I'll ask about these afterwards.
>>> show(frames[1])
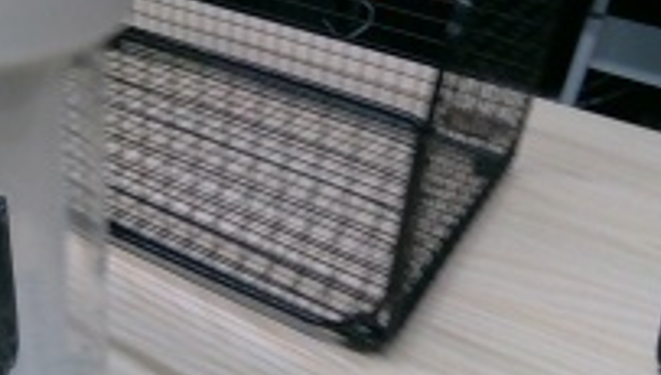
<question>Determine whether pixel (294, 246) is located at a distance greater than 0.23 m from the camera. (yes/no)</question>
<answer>Yes</answer>
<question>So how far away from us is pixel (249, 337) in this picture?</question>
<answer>0.285 m</answer>
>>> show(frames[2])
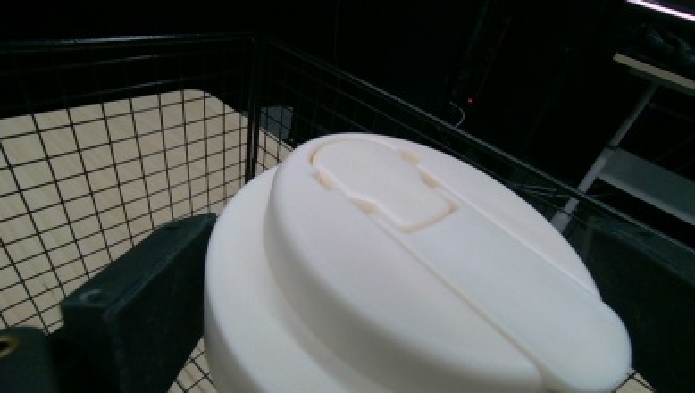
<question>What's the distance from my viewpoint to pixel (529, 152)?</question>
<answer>1.466 m</answer>
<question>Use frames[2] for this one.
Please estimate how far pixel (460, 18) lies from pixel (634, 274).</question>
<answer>1.393 m</answer>
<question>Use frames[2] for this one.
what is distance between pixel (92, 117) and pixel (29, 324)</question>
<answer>0.254 m</answer>
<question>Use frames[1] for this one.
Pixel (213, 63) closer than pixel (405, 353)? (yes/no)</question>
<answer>No</answer>
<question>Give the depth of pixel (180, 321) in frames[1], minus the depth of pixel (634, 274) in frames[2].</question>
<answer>0.212 m</answer>
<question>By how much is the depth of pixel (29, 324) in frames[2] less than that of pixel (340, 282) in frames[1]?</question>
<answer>0.084 m</answer>
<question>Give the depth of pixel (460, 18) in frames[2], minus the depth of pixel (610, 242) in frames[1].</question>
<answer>0.895 m</answer>
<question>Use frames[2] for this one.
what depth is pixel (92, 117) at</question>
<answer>0.418 m</answer>
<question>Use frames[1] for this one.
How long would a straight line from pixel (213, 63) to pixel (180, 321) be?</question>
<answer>0.267 m</answer>
